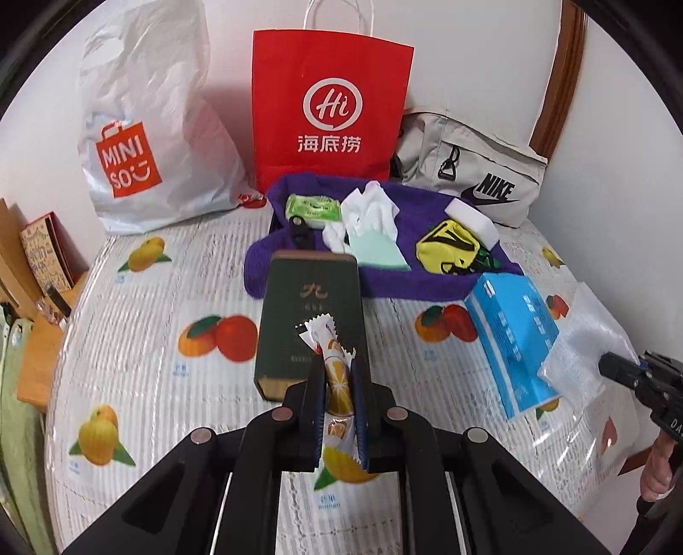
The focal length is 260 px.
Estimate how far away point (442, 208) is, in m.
0.41
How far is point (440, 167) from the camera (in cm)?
38.6
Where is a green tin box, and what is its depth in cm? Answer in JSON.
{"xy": [292, 302], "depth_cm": 19.6}
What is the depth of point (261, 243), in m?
0.26
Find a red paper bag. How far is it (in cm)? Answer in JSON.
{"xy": [331, 107], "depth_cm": 30.2}
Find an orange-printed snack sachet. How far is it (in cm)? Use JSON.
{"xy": [332, 372], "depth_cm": 11.4}
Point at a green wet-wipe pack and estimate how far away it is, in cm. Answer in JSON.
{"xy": [314, 208], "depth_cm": 33.4}
